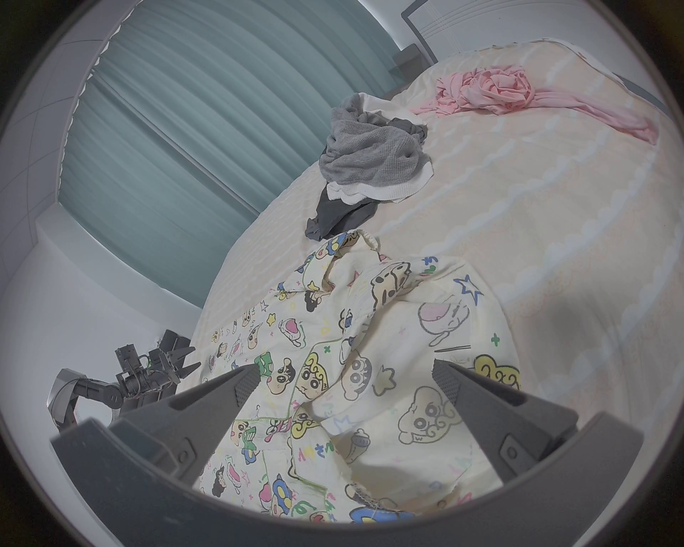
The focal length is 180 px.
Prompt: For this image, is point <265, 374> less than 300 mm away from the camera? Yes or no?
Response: yes

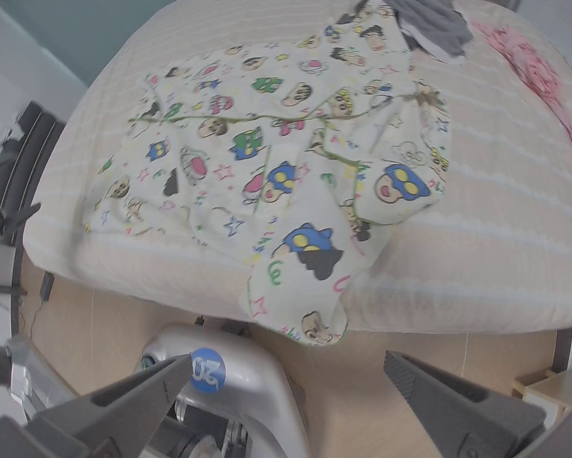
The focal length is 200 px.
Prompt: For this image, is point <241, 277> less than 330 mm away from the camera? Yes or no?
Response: yes

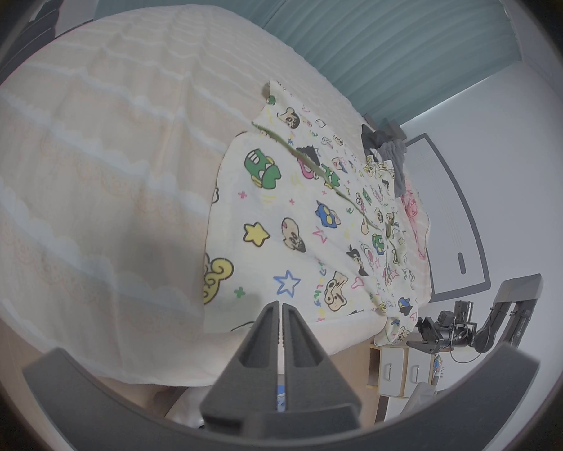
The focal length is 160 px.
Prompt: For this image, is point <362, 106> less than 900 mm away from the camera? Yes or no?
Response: no

